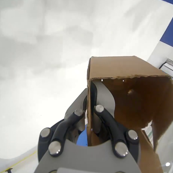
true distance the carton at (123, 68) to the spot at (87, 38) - 16.5 centimeters
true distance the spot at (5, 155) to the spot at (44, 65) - 45.8 centimeters
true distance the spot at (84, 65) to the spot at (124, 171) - 27.0 centimeters
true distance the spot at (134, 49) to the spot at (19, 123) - 56.5 centimeters
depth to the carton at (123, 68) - 10.4 centimeters
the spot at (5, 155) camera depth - 34.9 centimeters
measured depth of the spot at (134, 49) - 43.3 centimeters
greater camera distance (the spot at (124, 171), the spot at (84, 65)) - the spot at (84, 65)
